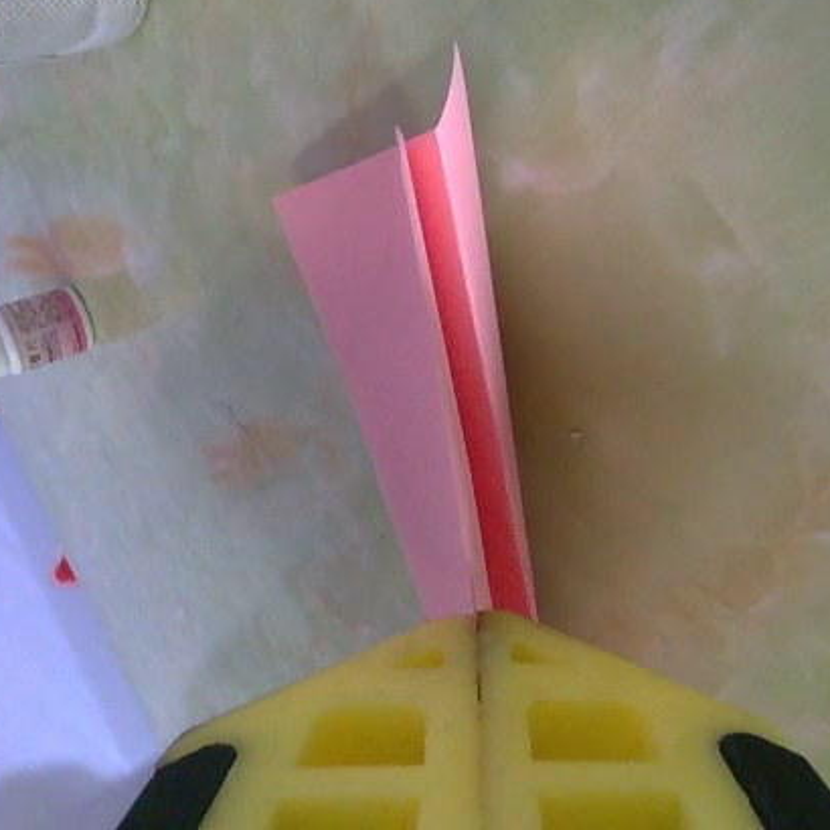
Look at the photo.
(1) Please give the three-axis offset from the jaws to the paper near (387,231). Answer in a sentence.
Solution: The arm brings its fingertips to the paper near (387,231) by translating the gripper 15 mm left, 31 mm up and 69 mm forward.
